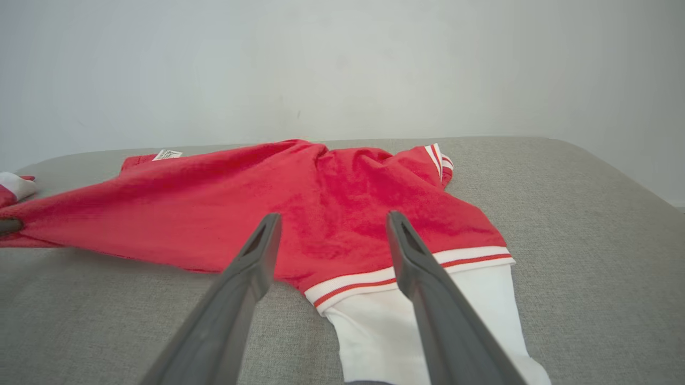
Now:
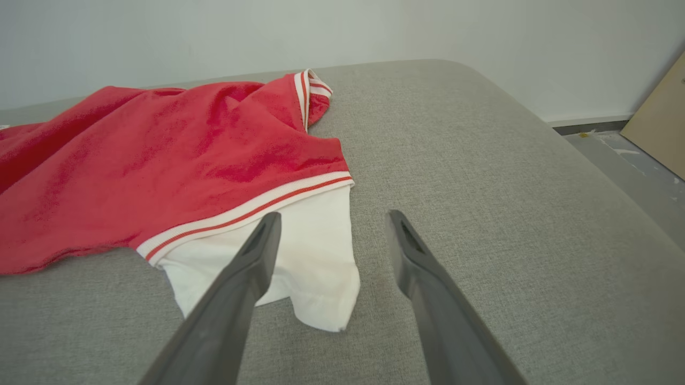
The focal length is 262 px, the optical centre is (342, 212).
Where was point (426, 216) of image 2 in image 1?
[588, 314]
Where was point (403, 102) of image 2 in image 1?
[526, 180]
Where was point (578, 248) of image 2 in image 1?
out of view
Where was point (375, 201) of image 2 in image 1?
[523, 287]
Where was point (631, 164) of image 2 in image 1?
out of view
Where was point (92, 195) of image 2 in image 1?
hidden
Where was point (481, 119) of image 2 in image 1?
[619, 206]
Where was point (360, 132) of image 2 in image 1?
[489, 208]
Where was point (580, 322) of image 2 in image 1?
out of view
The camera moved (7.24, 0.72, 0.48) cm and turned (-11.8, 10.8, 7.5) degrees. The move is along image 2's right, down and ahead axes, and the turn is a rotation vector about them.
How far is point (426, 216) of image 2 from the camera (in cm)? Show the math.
Match in image 1: (588, 314)
Lens distortion: too large to triangulate
Depth: about 20.5 cm
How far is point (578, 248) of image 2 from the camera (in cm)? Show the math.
Match in image 1: out of view, so can't triangulate
Depth: about 19.0 cm
